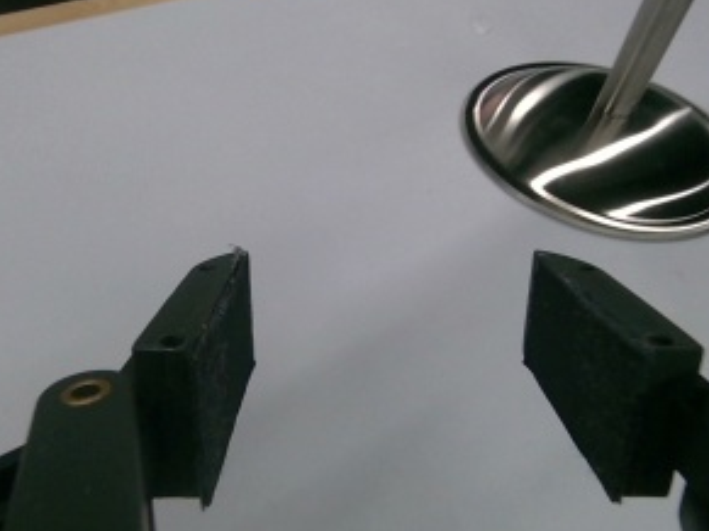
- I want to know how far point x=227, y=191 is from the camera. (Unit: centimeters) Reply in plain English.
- The camera is separated from point x=227, y=191 by 24.3 cm.
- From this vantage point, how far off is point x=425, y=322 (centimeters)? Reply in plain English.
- The distance between the lens and point x=425, y=322 is 20.5 cm.
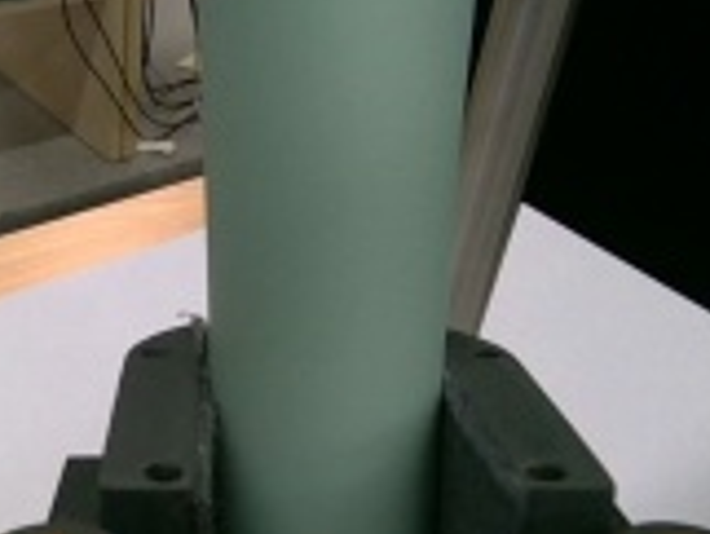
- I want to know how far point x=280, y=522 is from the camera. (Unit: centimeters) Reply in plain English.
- The camera is separated from point x=280, y=522 by 9.0 cm.
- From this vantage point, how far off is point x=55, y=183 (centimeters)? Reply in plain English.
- The distance between the lens and point x=55, y=183 is 170.2 cm.
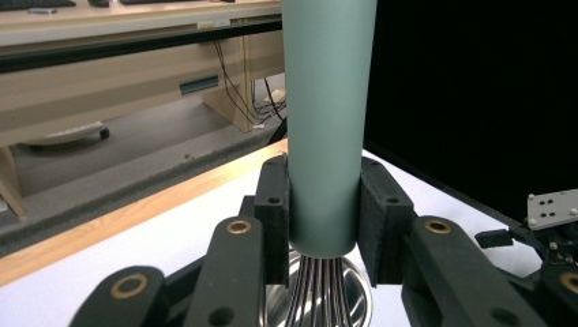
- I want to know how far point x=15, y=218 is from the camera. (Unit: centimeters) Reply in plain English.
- The camera is separated from point x=15, y=218 by 123.5 cm.
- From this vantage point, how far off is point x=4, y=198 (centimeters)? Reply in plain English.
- The distance between the lens and point x=4, y=198 is 117.8 cm.
